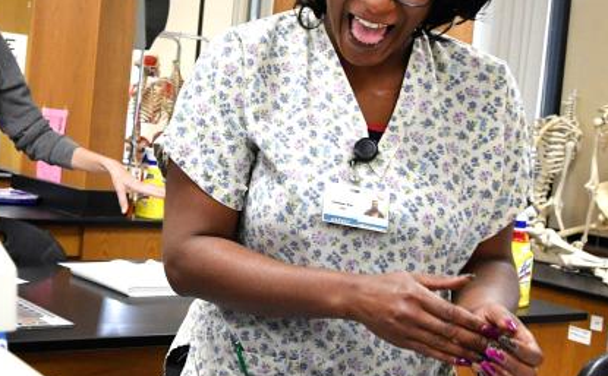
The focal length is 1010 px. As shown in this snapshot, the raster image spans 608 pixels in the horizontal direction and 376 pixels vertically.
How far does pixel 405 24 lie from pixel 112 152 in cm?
325

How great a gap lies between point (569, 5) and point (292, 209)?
162 inches

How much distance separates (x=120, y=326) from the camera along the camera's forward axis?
2047 mm

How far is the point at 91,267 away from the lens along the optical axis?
2.61m

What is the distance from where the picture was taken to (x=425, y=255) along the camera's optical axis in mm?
1423

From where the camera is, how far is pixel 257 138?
139cm

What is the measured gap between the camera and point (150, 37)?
184 inches

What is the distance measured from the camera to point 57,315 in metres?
2.08

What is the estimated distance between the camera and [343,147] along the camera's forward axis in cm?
140

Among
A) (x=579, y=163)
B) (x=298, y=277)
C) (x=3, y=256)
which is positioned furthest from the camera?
(x=579, y=163)

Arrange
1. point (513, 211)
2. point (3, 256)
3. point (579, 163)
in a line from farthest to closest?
point (579, 163) > point (513, 211) > point (3, 256)

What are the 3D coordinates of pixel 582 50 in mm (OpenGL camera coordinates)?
(1332, 660, -5096)

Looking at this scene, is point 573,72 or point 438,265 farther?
point 573,72

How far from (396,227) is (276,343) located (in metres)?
0.23

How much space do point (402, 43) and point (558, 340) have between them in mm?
1972

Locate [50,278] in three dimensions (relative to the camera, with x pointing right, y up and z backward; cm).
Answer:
(-64, -23, -250)

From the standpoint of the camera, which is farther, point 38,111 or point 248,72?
point 38,111

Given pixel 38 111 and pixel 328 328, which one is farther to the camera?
pixel 38 111

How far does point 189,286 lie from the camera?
1379 millimetres

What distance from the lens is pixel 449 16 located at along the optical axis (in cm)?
153

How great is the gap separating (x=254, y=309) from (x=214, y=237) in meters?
0.12

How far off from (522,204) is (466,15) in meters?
0.29

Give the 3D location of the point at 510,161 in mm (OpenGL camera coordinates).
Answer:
(300, 37, -1525)
